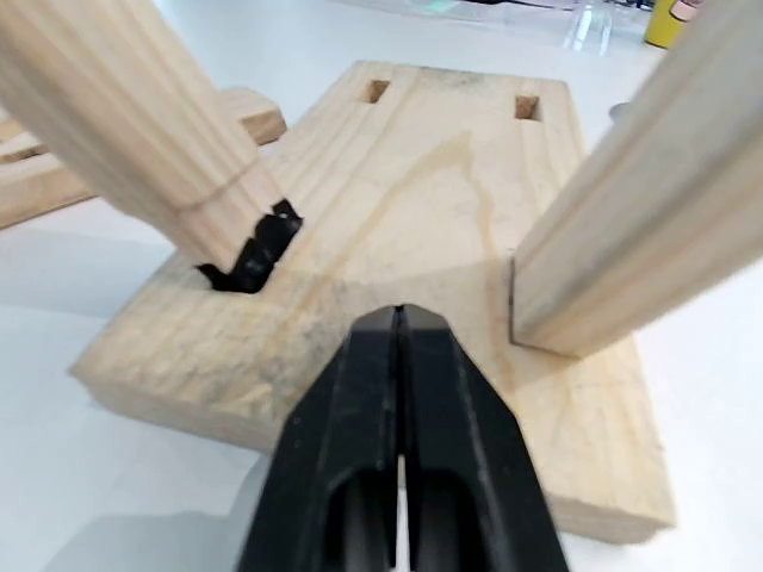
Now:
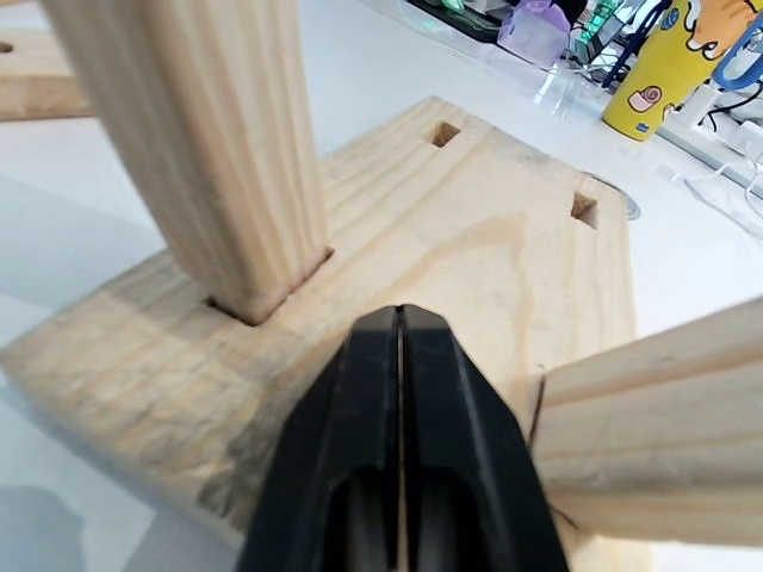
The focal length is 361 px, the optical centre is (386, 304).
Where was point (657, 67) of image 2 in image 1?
out of view
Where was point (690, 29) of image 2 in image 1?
out of view
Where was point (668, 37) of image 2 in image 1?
out of view
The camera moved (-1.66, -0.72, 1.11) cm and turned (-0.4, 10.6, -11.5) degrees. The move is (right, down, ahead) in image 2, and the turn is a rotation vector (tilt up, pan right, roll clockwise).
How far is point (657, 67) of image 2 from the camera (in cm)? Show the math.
In image 1: out of view, so can't triangulate
Estimated depth: about 42.2 cm
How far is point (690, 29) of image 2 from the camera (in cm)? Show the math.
In image 1: out of view, so can't triangulate
Estimated depth: about 38.2 cm
